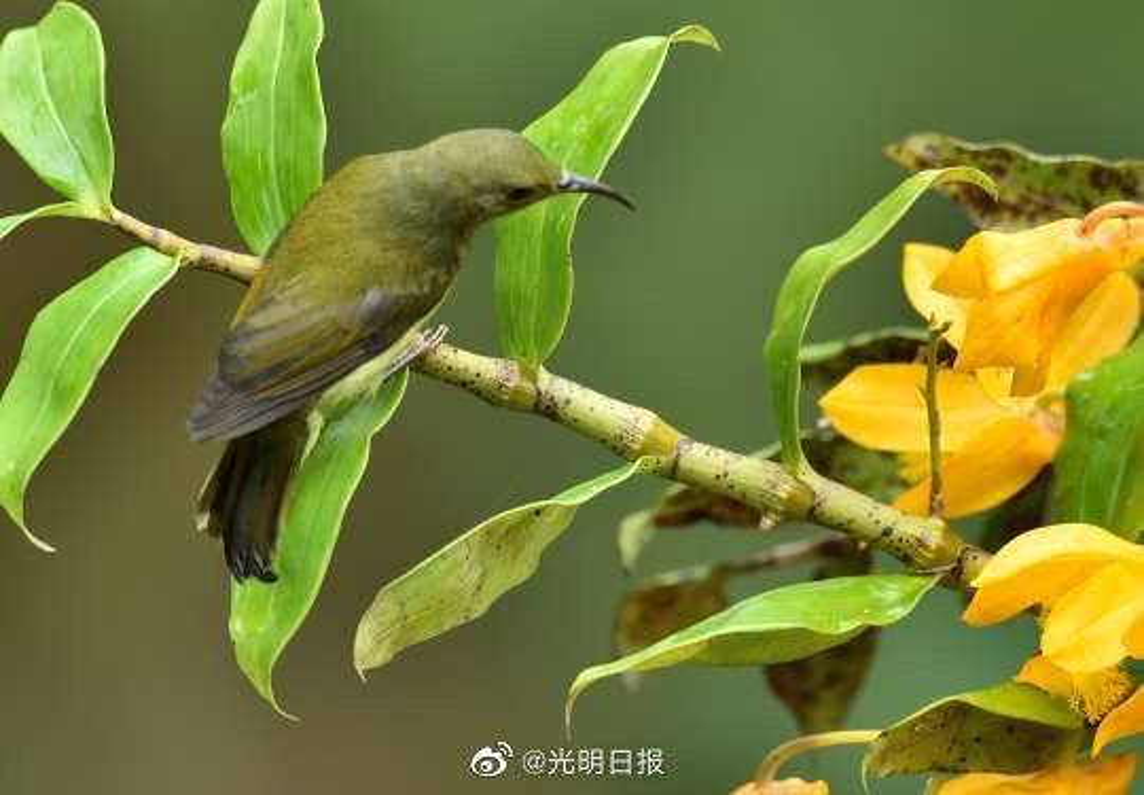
Query: Report the depth value at the green stem @ (649, 439). Roughly is fine.
Result: 59 centimetres.
Query: Check which of the green leaf @ (774, 626) and the small green bird @ (350, 308) is farther from the camera.
Result: The small green bird.
Query: What is the distance between the camera and the yellow flower @ (998, 352)? Roughly is fine.
Result: 59 centimetres.
